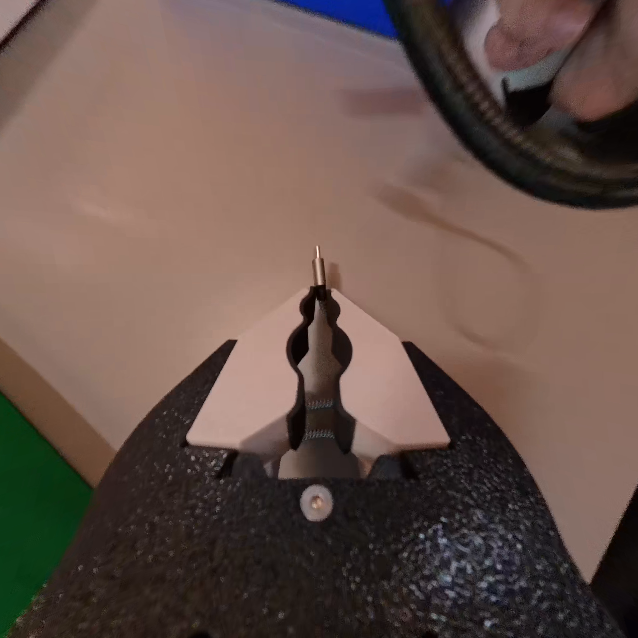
Estimate the distance between the camera and the tan tabletop at (172, 172). Report lengths in cm.
19.9cm
Find the depth of pixel (469, 197). Report lengths in cm.
16.8cm
Please identify which of pixel (115, 406) and pixel (258, 396) is nearest the camera.
pixel (258, 396)
Please tell me the depth of pixel (609, 534) as seen from the camera. Report lengths in cm.
12.9cm
which one closer to camera, pixel (574, 313) or pixel (365, 449)?
pixel (365, 449)
